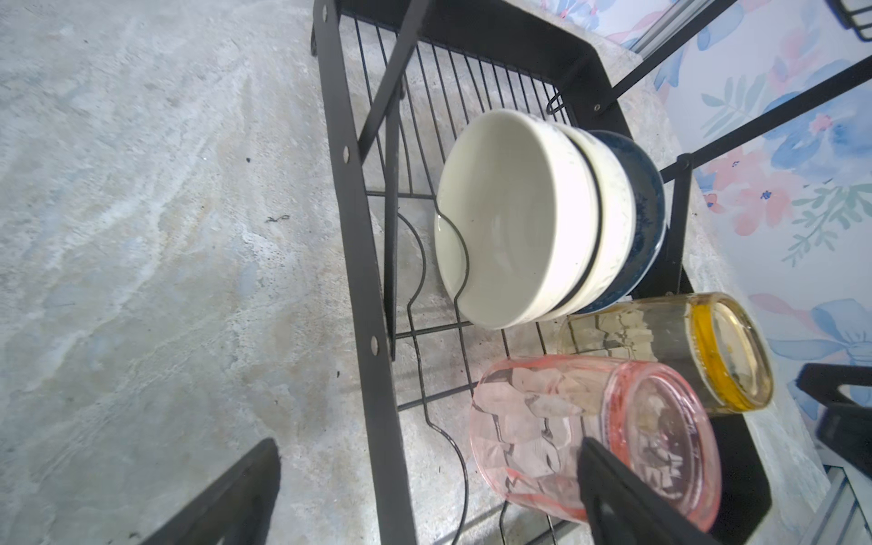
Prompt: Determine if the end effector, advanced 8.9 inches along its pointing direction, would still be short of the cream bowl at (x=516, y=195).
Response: no

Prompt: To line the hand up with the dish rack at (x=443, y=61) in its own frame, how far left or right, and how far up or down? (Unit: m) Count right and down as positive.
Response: 0.019, -0.134

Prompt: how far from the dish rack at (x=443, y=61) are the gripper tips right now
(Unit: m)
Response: 0.338

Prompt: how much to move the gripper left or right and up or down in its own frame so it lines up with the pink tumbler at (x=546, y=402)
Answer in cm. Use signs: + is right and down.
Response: 5.8, 2.8

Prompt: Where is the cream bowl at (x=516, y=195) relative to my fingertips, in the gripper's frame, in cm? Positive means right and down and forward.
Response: 4.8, -5.2, 10.1

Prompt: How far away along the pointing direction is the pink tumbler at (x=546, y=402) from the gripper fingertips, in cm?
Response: 4.5

